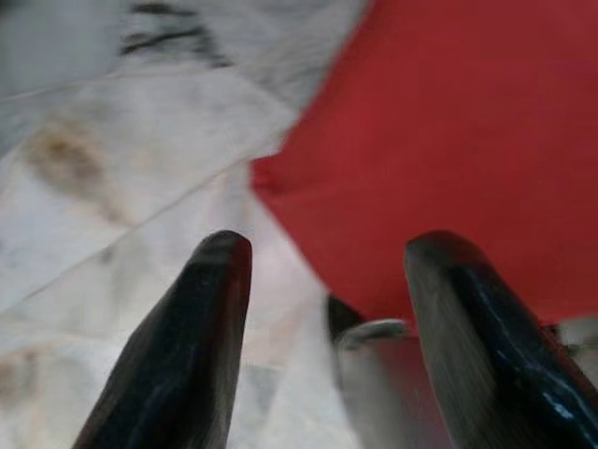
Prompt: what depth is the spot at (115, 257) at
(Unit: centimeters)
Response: The spot at (115, 257) sits 66.2 cm from the camera.

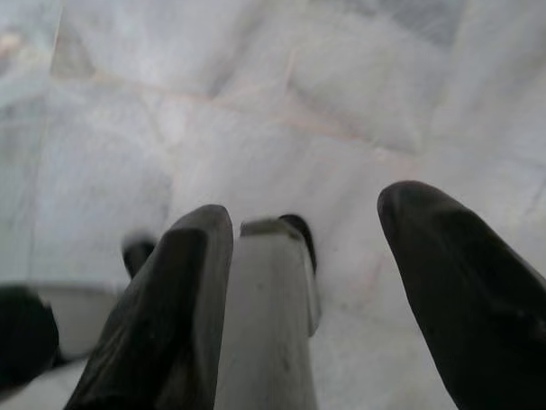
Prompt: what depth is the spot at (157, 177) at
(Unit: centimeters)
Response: The spot at (157, 177) sits 65.5 cm from the camera.

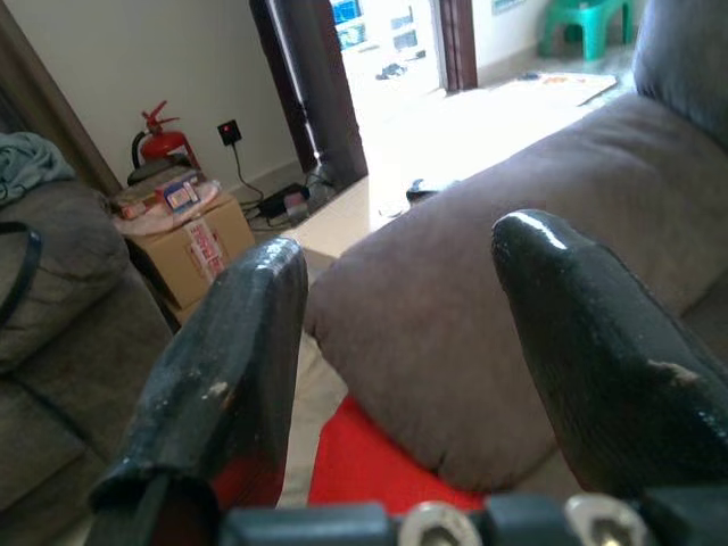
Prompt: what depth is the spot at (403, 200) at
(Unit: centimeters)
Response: The spot at (403, 200) sits 98.7 cm from the camera.

